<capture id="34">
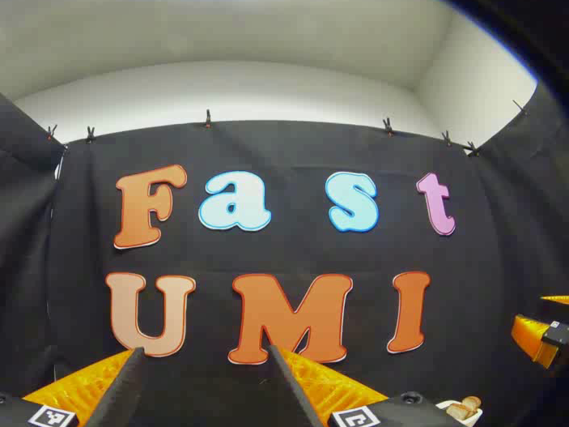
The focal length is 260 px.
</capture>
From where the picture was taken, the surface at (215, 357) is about 45.2 centimetres away.
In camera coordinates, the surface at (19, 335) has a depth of 30.1 centimetres.
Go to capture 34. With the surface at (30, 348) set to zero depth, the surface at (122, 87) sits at 65.7 centimetres.
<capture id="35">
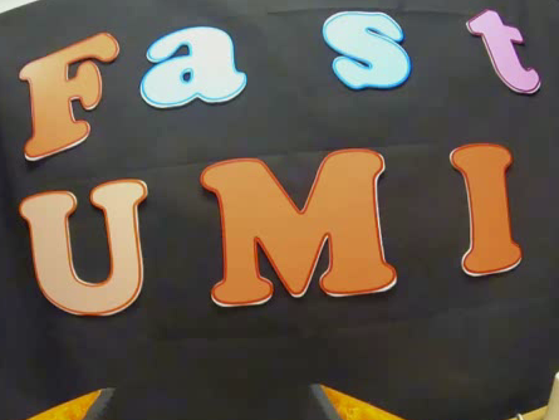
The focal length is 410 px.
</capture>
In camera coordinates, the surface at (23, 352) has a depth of 77.8 centimetres.
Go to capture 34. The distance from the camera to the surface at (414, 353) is 50.3 centimetres.
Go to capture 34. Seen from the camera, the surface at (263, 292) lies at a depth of 50.9 centimetres.
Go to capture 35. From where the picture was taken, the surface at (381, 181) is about 75.7 centimetres away.
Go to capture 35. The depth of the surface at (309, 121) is 78.6 centimetres.
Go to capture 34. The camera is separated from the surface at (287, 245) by 56.0 centimetres.
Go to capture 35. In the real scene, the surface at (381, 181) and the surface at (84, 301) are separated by 66.9 centimetres, point to point.
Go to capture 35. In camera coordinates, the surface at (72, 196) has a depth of 78.8 centimetres.
